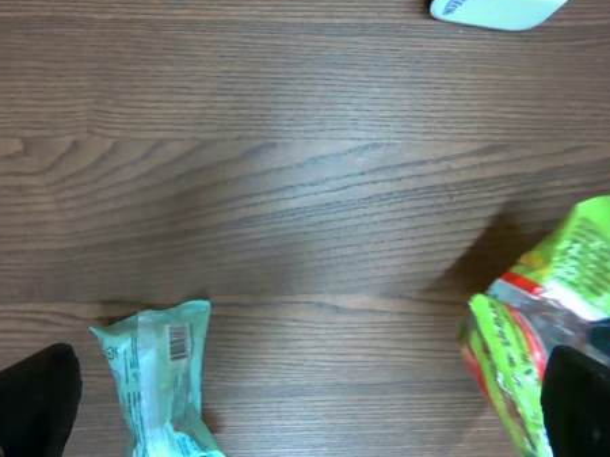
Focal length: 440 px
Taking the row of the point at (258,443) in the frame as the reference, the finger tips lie above it.
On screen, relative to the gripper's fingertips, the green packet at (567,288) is higher.
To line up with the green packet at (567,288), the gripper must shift right.
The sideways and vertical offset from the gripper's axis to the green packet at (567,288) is 16 centimeters right and 9 centimeters down.
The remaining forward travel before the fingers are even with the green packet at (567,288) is 15 centimeters.
